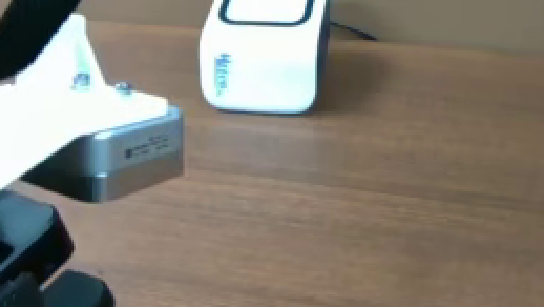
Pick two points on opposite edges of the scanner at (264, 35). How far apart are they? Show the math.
Physical size ≈ 9.6 cm
Edge pixels: (200, 35), (328, 35)
Apparent size = 328 - 200 = 128 px
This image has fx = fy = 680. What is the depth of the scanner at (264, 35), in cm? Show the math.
Depth = focal length × physical size / apparent size = 680 × 9.6 / 128 = 51.0 cm
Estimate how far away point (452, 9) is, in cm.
62.4
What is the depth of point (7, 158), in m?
0.180
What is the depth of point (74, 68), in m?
0.223
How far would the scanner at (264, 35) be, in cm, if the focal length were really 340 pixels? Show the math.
Depth = focal length × physical size / apparent size = 340 × 9.6 / 128 = 25.5 cm
